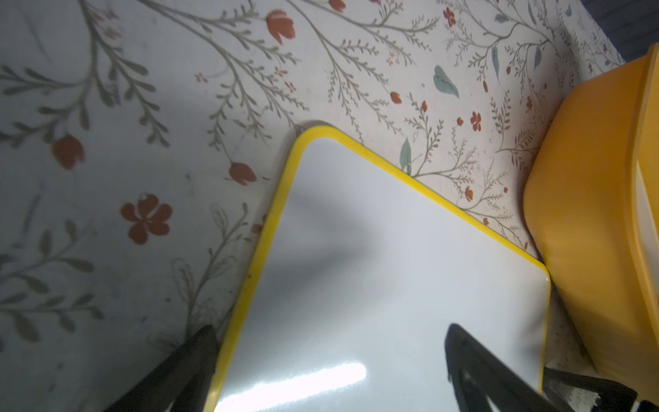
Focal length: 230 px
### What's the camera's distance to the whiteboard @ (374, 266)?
13.6 centimeters

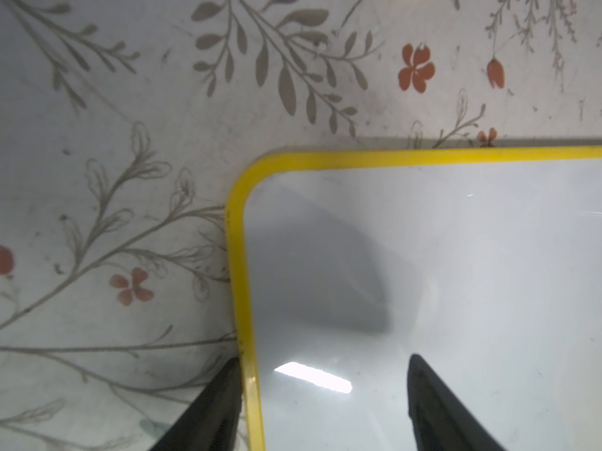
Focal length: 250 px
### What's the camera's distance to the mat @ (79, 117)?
7.8 centimeters

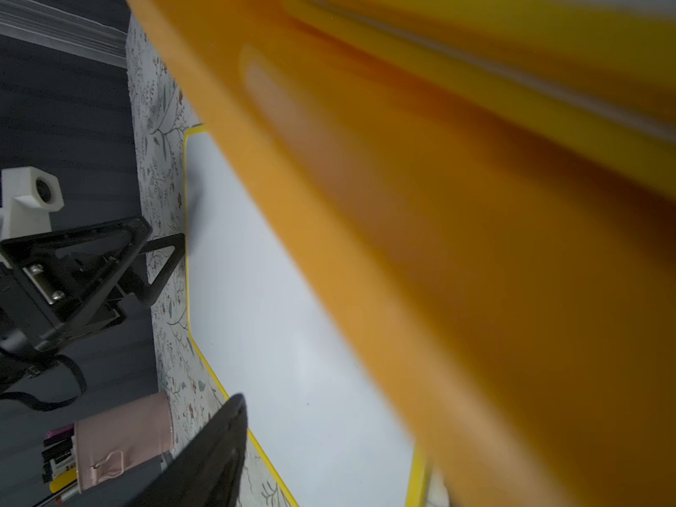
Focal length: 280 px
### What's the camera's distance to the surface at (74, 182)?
52.7 centimeters

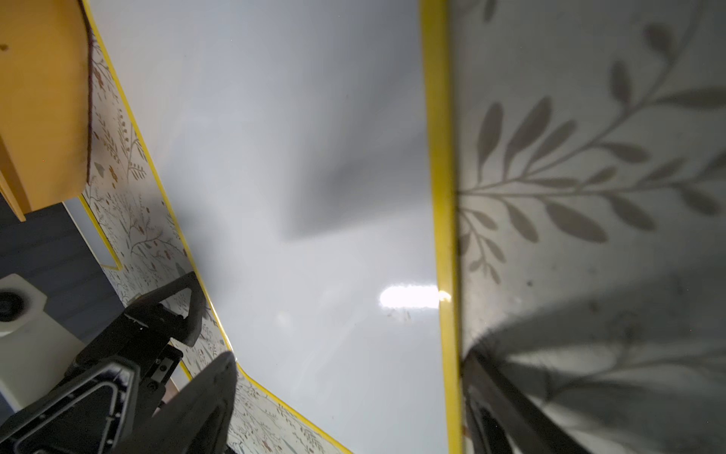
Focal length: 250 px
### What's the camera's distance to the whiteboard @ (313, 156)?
10.0 centimeters

